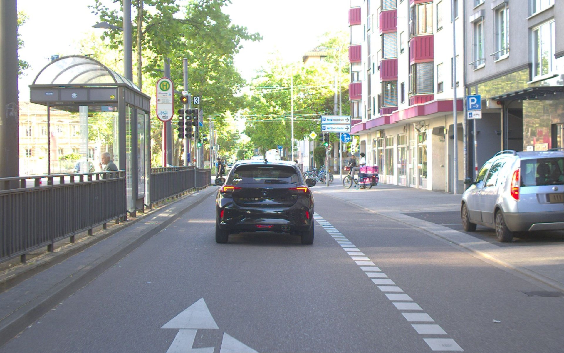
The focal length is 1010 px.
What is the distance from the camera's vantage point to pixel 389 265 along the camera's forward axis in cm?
1412

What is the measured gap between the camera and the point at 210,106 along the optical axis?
53.7 m

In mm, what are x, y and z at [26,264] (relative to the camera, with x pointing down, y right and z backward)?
(1002, -2800, -11113)

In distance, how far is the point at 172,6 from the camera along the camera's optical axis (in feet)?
92.1

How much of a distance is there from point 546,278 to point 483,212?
677 cm

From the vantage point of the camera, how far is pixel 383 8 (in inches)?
2634

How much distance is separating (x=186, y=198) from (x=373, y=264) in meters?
15.5

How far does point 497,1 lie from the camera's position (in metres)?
36.2

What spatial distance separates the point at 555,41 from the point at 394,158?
31493 millimetres

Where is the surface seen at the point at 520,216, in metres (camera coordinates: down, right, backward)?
(0.74, 4.15, -17.37)

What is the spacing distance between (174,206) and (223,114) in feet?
99.2

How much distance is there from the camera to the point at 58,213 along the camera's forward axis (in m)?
12.7

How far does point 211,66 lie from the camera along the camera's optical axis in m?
53.4

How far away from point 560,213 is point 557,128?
12.6 meters

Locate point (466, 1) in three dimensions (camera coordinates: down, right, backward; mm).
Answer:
(-7159, 7814, -42286)

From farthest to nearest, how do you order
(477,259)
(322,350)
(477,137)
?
(477,137) > (477,259) > (322,350)

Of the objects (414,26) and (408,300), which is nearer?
(408,300)

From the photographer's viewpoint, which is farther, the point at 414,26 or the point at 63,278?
the point at 414,26

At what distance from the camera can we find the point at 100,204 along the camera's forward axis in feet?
51.3

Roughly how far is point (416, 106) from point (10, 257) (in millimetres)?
37556

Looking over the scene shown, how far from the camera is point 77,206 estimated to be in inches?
552

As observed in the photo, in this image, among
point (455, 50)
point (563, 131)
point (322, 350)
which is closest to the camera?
point (322, 350)

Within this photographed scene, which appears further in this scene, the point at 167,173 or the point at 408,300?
the point at 167,173
